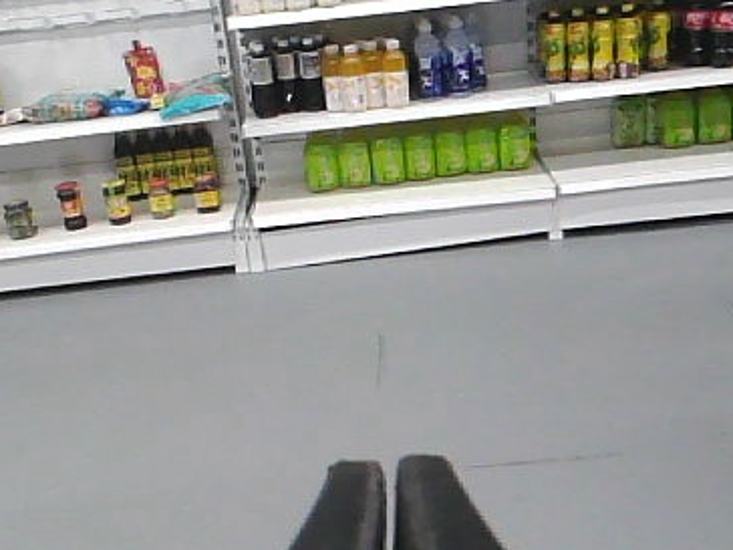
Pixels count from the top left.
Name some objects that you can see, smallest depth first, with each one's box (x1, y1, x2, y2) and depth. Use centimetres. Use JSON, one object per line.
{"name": "white shelf", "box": [242, 75, 550, 139], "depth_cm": 283.6}
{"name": "small glass jar", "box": [4, 199, 38, 240], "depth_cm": 285.8}
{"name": "small glass jar", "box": [103, 179, 133, 226], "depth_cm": 287.5}
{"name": "small glass jar", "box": [56, 181, 89, 232], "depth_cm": 288.5}
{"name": "green snack bag", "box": [697, 89, 733, 143], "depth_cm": 293.9}
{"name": "green snack bag", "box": [338, 135, 373, 187], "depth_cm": 294.0}
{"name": "green snack bag", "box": [304, 135, 340, 191], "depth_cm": 294.8}
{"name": "green snack bag", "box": [658, 93, 697, 149], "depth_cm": 295.0}
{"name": "green snack bag", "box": [403, 131, 435, 181], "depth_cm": 295.2}
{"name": "green snack bag", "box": [612, 97, 646, 147], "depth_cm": 301.2}

